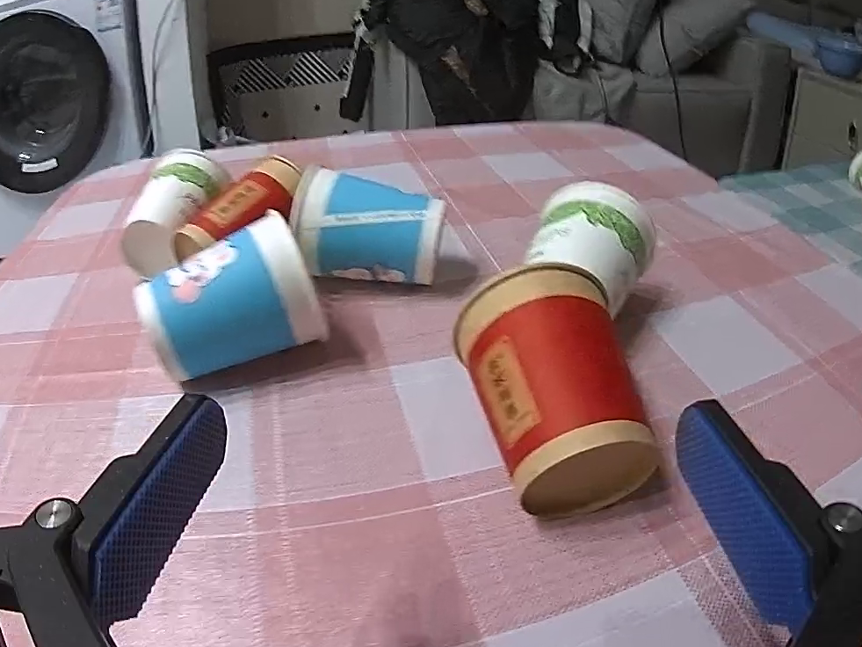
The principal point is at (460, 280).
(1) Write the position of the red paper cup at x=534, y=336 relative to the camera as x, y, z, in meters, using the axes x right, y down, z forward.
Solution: (0.032, 0.035, 0.203)
